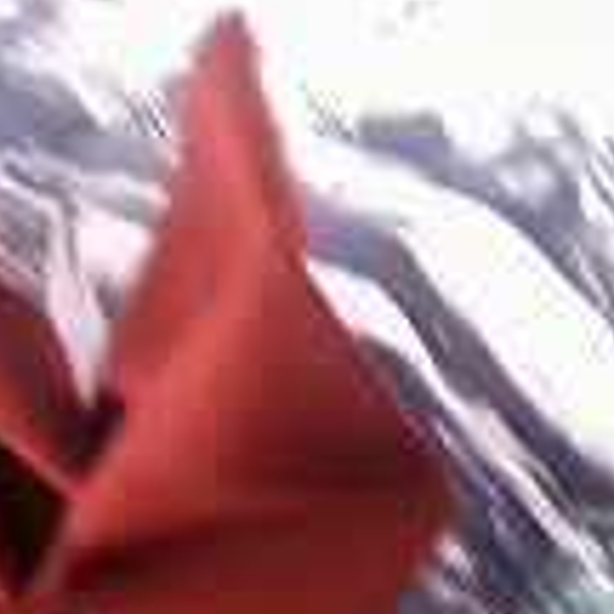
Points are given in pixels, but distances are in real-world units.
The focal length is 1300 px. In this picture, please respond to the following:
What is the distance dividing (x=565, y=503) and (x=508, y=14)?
0.07 metres

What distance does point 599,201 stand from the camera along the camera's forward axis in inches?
6.22

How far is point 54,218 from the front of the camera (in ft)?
0.75

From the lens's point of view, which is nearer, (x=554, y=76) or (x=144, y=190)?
(x=554, y=76)

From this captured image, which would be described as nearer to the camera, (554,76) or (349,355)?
(554,76)

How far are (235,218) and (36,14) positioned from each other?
0.04 meters

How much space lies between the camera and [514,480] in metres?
0.19

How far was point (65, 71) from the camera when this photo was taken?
0.21 m

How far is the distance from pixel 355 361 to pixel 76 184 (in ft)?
0.19

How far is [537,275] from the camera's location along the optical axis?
0.17 metres

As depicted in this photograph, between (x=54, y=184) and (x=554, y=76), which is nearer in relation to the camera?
(x=554, y=76)

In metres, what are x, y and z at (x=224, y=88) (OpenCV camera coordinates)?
(-0.011, -0.030, 0.187)

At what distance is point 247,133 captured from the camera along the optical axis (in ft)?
0.62

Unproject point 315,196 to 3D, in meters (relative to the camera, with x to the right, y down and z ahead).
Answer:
(0.001, -0.015, 0.188)

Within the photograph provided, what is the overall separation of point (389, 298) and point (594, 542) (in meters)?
0.05

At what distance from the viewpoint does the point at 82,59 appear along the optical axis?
204 mm

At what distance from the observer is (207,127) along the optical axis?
193mm

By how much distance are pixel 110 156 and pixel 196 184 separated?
20 mm

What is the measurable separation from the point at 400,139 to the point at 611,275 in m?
0.03

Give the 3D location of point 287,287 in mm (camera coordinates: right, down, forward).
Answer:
(-3, -3, 196)

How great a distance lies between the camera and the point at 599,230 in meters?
0.16
